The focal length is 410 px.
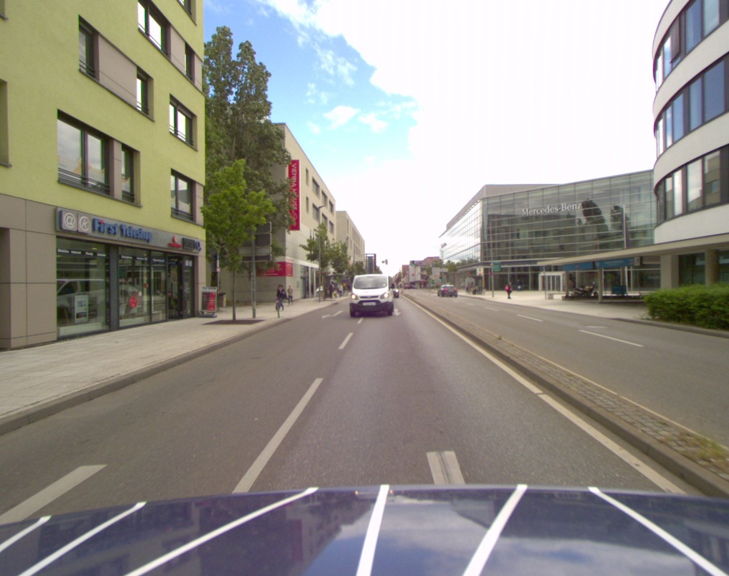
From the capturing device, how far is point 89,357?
9734mm

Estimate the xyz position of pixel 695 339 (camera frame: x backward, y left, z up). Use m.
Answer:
(-11.81, -10.09, -1.56)

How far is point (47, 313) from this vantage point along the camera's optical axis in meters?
10.7

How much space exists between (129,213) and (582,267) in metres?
26.5

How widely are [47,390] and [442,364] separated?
23.2ft

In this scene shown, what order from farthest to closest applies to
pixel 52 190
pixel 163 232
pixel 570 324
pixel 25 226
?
pixel 570 324
pixel 163 232
pixel 52 190
pixel 25 226

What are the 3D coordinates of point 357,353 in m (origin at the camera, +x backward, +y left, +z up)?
(-9.75, 0.12, -1.56)

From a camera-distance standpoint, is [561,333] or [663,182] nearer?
[561,333]

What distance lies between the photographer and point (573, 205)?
59.1 meters

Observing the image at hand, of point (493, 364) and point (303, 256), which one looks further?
point (303, 256)

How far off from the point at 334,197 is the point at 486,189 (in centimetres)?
3209

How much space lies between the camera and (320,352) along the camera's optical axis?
10.0 metres

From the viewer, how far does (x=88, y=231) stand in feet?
38.9

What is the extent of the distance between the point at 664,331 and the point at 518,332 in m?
5.31

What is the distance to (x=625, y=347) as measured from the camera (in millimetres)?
10884

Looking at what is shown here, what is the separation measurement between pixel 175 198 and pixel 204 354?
969 centimetres

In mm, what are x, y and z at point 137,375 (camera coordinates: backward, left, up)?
(-7928, 4229, -1635)

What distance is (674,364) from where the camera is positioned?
8662 mm

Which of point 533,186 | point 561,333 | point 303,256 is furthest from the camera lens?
point 533,186

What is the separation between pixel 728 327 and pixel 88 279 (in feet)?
80.5

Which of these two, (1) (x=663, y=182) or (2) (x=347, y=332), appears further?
(1) (x=663, y=182)

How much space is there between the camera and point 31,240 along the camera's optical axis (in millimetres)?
10185

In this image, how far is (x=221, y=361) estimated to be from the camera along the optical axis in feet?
31.5
